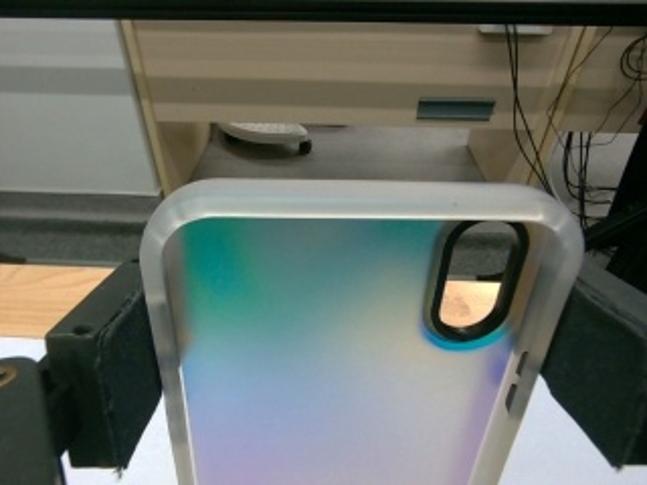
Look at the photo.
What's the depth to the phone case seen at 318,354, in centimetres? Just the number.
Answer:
8.0
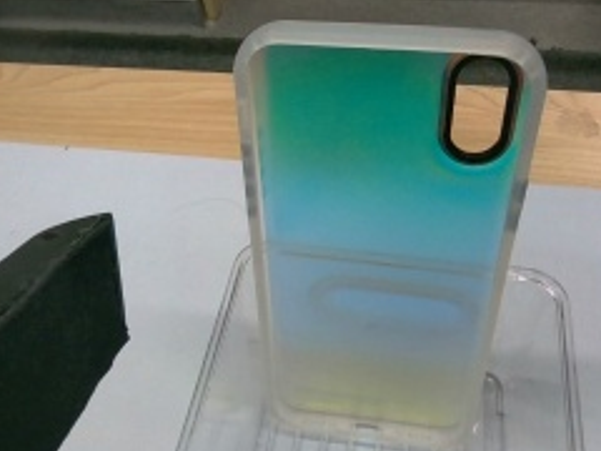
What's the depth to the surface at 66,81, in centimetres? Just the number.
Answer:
38.9
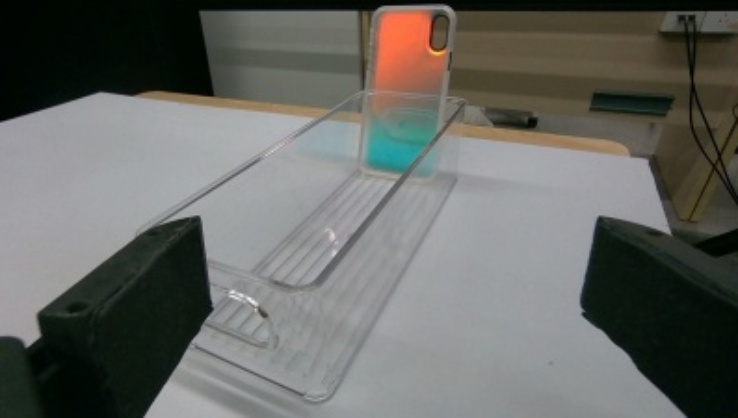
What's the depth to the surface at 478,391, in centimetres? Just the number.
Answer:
19.2
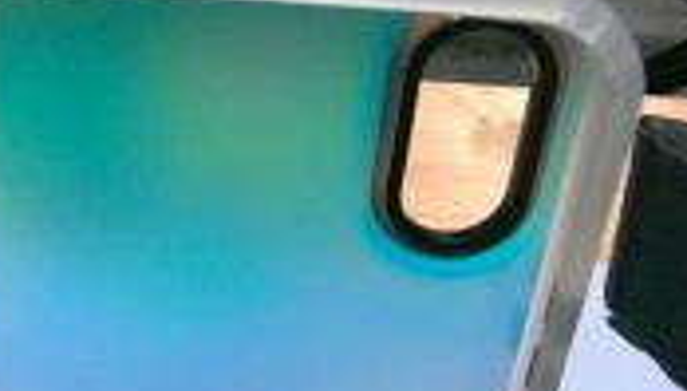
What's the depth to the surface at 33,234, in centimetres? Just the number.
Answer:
9.5
